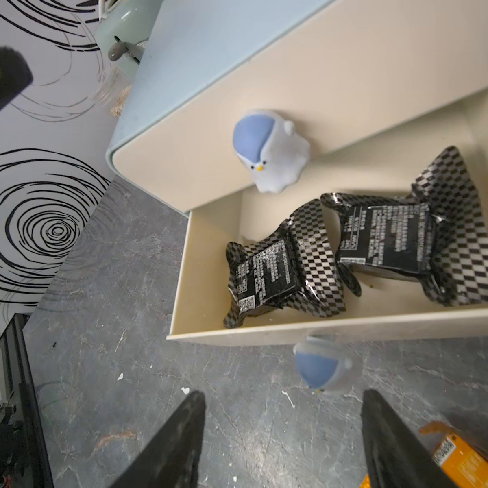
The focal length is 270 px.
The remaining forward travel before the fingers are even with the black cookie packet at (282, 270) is eight centimetres.
